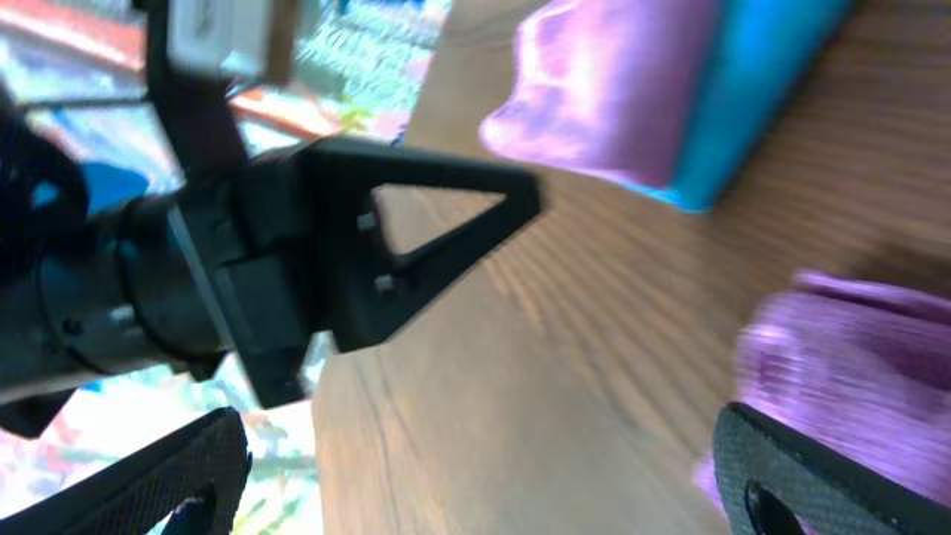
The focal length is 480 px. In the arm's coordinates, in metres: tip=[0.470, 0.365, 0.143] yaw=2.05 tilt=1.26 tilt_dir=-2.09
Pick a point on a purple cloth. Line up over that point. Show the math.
Purple cloth: pixel (843, 354)
Spot straight below the gripper: (856, 478)
Error right in the picture ~ 0.025 m (measured in the arm's xy plane; from this camera angle, the point appears left of the landing spot)
Error up in the picture ~ 0.030 m
Picture right, in the arm's axes = (cos(yaw), sin(yaw)) = (cos(2.05), sin(2.05)) = (-0.461, 0.887)
Picture up, in the arm's axes = (-sin(yaw), cos(yaw)) = (-0.887, -0.461)
Move = error right * picture right + error up * picture up = 0.025 * (-0.461, 0.887) + 0.030 * (-0.887, -0.461) = (-0.038, 0.008) m
Target = tip + move = (0.470, 0.365) + (-0.038, 0.008) = (0.432, 0.373) m
Distance to move = sqrt((-0.038)**2 + 0.008**2) = 0.039 m
Lined up to begin with (within 0.02 m)? 0.039 >= 0.02, so no
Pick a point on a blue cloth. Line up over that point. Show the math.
Blue cloth: pixel (777, 30)
Spot straight below the gripper: (856, 478)
Error right in the picture ~ 0.040 m (measured in the arm's xy plane; from this camera angle, the point appears left of the landing spot)
Error up in the picture ~ 0.168 m
Picture right, in the arm's axes = (cos(yaw), sin(yaw)) = (cos(2.05), sin(2.05)) = (-0.461, 0.887)
Picture up, in the arm's axes = (-sin(yaw), cos(yaw)) = (-0.887, -0.461)
Move = error right * picture right + error up * picture up = 0.040 * (-0.461, 0.887) + 0.168 * (-0.887, -0.461) = (-0.167, -0.042) m
Target = tip + move = (0.470, 0.365) + (-0.167, -0.042) = (0.303, 0.323) m
Distance to move = sqrt((-0.167)**2 + (-0.042)**2) = 0.172 m
Lined up to begin with (within 0.02 m)? 0.172 >= 0.02, so no
